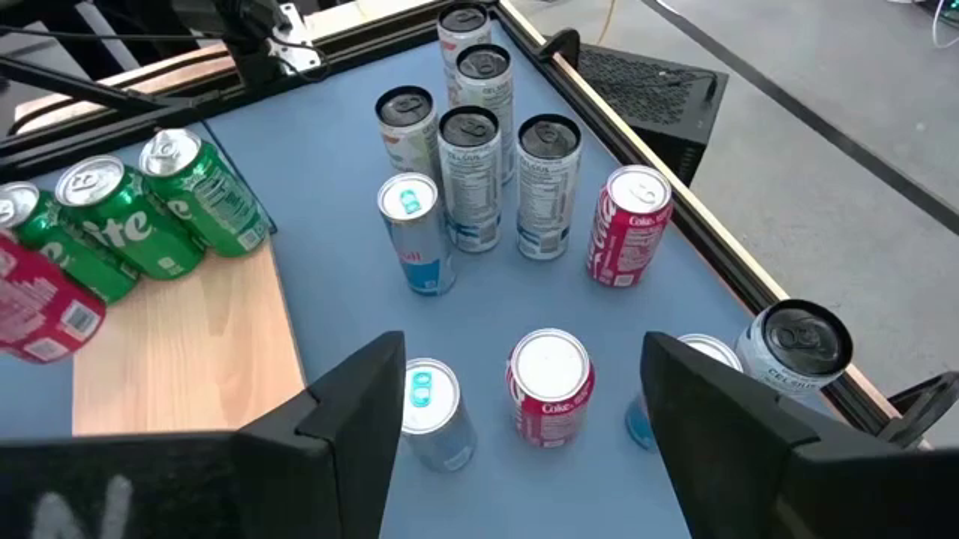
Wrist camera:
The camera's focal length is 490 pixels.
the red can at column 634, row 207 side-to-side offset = Right 11.4 cm.
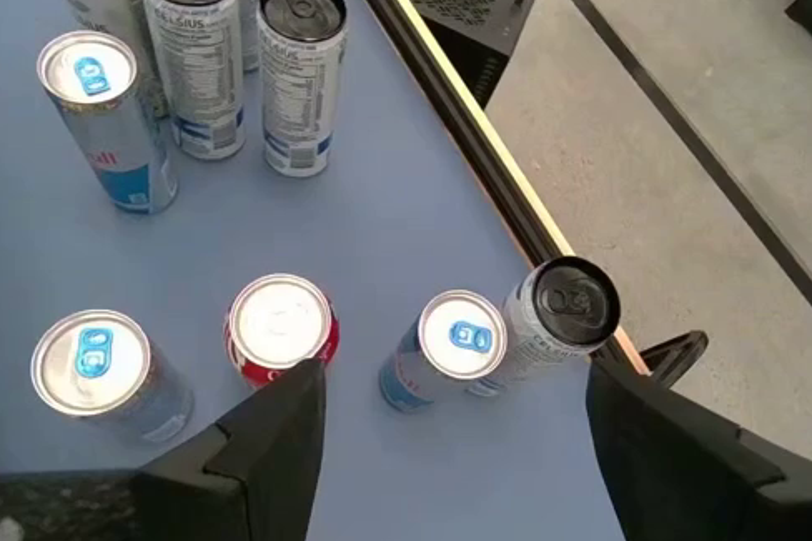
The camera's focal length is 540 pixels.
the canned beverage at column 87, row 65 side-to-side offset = Left 20.1 cm.
